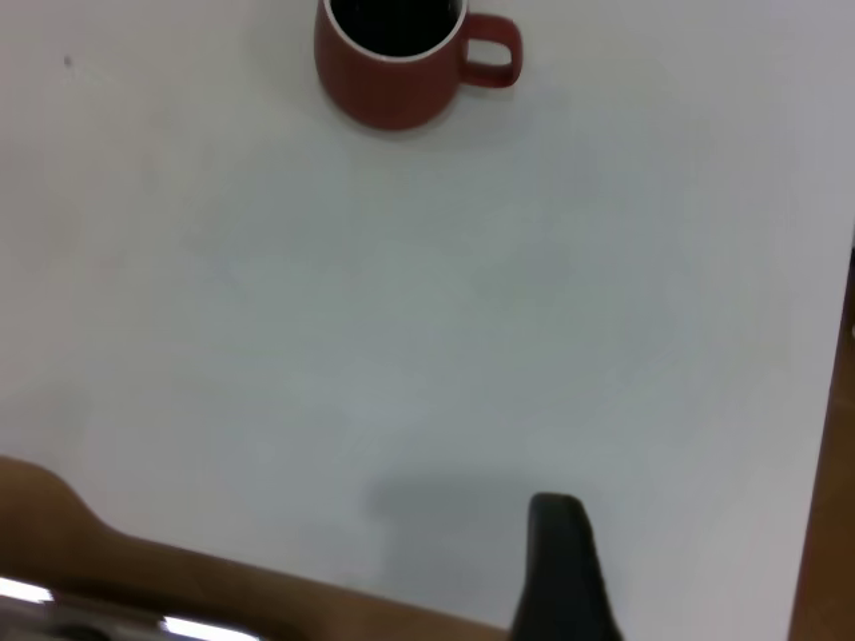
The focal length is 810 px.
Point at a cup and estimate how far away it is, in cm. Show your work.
Pixel: (388, 92)
Opposite edges: (315, 64), (521, 64)
Apparent size = 521 - 315 = 206 px
True size ≈ 12.8 cm
Depth = focal length × true size / apparent size = 810 × 12.8 / 206 = 50.3 cm
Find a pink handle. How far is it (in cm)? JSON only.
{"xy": [497, 30], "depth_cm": 48.3}
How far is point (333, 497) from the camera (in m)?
0.487
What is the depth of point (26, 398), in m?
0.477
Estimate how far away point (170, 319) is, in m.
0.494
